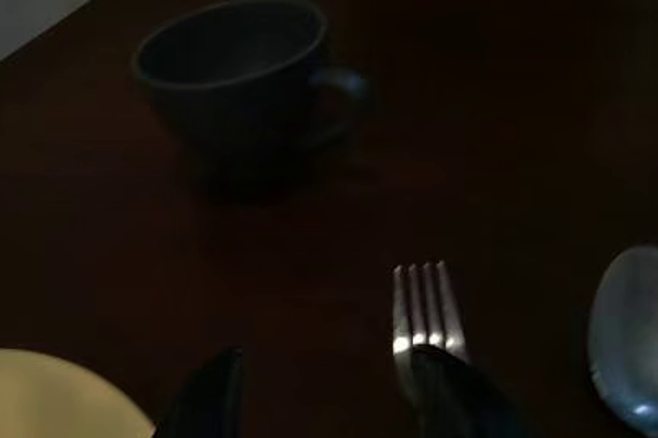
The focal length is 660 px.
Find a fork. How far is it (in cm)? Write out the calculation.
Pixel: (425, 302)
Endpoints: (394, 337), (460, 326)
Size in pixels = √((460 - 394)² + (337 - 326)²) = 67 px
Physical size ≈ 2.2 cm
Distance from the camera = focal length · physical size / size in pixels = 660 · 2.2 / 67 = 21.7 cm
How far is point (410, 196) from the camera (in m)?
0.280
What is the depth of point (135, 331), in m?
0.253
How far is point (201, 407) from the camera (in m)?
0.087
